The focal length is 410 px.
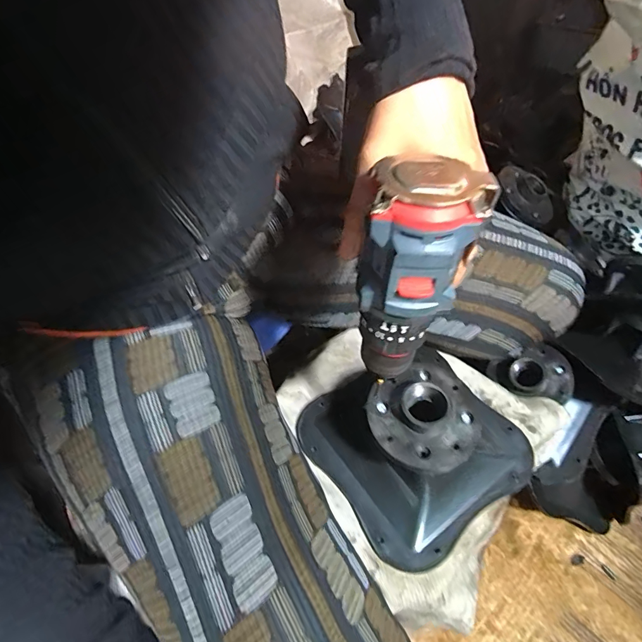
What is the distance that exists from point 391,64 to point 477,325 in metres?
0.272

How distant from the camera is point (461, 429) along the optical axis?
1.157ft

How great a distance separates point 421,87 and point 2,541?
395 millimetres

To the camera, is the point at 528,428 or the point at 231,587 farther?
the point at 528,428

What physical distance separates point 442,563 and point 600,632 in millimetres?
346

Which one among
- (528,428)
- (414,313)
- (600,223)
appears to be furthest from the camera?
(600,223)

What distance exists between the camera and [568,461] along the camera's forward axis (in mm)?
523

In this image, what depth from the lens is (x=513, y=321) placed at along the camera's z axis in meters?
0.421

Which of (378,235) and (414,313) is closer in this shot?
(378,235)

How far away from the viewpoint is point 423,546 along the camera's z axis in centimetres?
35.3

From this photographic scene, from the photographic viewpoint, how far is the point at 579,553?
566 millimetres

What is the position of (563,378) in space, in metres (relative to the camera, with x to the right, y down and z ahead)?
(0.296, 0.070, 0.499)

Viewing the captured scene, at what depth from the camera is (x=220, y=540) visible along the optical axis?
0.860 feet

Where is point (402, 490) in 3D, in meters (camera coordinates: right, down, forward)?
(0.074, 0.155, 0.373)

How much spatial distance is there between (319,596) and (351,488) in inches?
5.26

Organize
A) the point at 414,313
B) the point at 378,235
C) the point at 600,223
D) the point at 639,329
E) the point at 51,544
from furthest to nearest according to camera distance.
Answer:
1. the point at 600,223
2. the point at 639,329
3. the point at 51,544
4. the point at 414,313
5. the point at 378,235

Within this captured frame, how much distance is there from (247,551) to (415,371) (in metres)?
0.211

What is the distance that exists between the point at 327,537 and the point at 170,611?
4.35 inches

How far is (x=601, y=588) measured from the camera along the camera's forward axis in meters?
0.540

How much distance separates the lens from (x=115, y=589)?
0.377m

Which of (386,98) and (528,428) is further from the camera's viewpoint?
(528,428)

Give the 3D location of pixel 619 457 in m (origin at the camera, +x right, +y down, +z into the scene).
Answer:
(0.394, 0.181, 0.537)

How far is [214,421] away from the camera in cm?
31.6
